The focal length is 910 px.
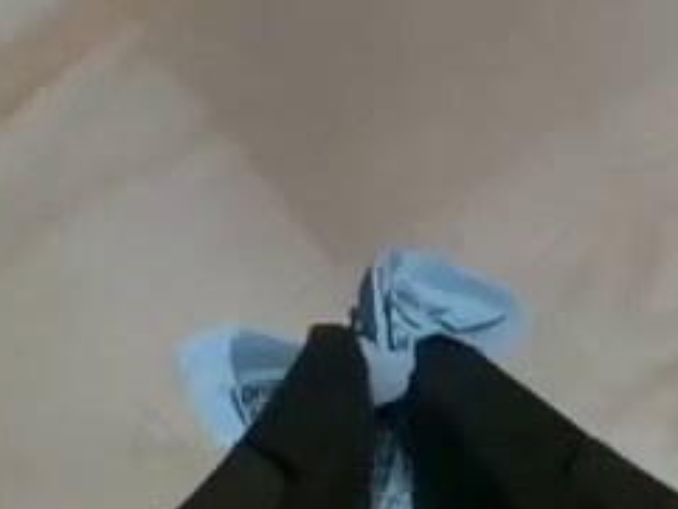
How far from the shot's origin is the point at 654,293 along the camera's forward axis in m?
0.139

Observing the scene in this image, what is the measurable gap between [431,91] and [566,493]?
6.9cm

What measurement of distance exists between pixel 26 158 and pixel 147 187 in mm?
17

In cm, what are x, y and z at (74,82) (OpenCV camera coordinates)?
(-3.6, -2.3, 12.0)

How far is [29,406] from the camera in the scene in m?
0.147

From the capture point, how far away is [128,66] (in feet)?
0.390

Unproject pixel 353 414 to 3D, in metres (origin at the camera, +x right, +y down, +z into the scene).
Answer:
(0.001, 0.014, 0.081)

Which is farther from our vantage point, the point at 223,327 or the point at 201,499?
the point at 223,327

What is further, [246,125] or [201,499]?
[246,125]

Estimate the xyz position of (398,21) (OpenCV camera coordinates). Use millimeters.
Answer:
(8, -31, 118)

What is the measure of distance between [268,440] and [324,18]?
0.062m

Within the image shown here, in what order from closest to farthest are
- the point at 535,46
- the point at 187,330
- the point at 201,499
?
1. the point at 201,499
2. the point at 535,46
3. the point at 187,330

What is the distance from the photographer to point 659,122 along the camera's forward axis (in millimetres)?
127

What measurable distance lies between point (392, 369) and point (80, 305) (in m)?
0.063

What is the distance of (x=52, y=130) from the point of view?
123 millimetres

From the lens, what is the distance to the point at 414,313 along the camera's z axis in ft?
0.359

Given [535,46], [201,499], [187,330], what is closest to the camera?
[201,499]

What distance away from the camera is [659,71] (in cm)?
12.5

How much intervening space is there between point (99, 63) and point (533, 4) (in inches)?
2.27

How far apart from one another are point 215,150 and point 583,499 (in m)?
0.077

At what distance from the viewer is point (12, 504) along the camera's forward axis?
15.7 cm

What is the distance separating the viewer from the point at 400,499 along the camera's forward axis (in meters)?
0.099

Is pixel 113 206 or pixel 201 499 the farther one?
pixel 113 206
